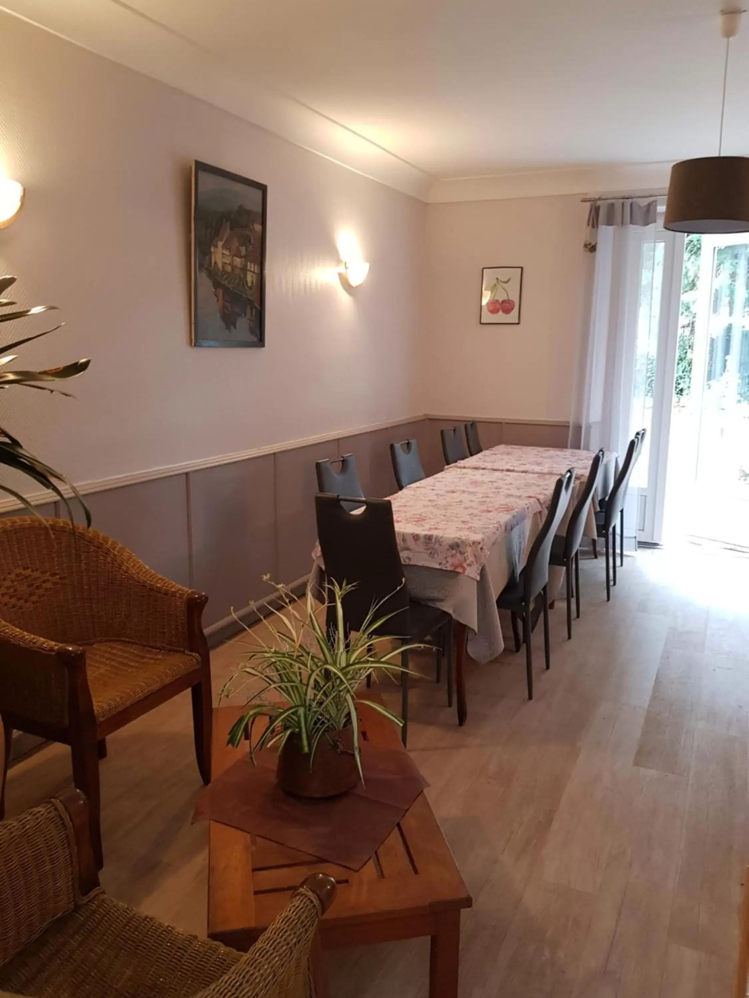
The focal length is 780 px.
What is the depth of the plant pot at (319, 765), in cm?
170.6
